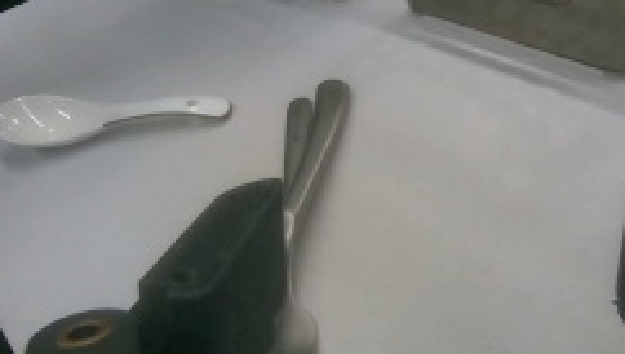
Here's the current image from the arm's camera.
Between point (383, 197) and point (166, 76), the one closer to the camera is point (383, 197).
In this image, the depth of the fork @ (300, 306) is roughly 215 mm.
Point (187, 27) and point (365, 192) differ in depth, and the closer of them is point (365, 192).
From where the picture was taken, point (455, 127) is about 261 mm away.
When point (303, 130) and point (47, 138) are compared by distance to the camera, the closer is point (303, 130).
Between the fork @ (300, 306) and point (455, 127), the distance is 112 mm.
